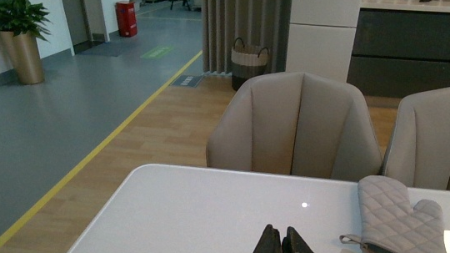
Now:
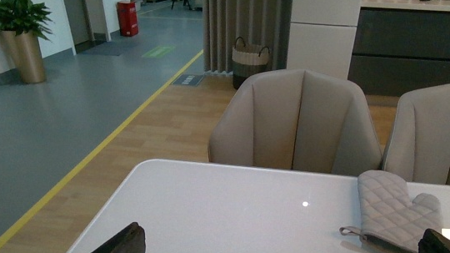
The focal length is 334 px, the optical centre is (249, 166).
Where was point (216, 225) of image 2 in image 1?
[213, 232]
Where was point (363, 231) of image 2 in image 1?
[364, 239]
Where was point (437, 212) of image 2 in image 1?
[438, 219]
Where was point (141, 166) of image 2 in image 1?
[137, 171]
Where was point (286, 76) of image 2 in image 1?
[285, 79]
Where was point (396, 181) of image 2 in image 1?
[397, 187]
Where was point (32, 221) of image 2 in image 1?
[29, 224]
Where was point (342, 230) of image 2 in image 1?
[342, 237]
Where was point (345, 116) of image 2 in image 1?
[345, 120]
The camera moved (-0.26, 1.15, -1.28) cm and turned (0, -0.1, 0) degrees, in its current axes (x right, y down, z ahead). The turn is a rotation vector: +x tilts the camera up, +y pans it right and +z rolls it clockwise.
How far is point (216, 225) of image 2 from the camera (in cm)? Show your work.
In image 1: (213, 232)
Lens distortion: small
Corrected for the turn = (213, 232) rotated by (0, 0.1, 0) degrees = (214, 232)
Disparity in y = 232 − 225 = 7 px, too small to triangulate
Depth by eye ≈ 63.1 cm
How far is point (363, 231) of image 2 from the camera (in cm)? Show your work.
In image 1: (364, 239)
Lens distortion: small
Corrected for the turn = (364, 239) rotated by (0, 0.1, 0) degrees = (365, 239)
Disparity in y = 239 − 231 = 8 px, too small to triangulate
Depth by eye ≈ 57.1 cm
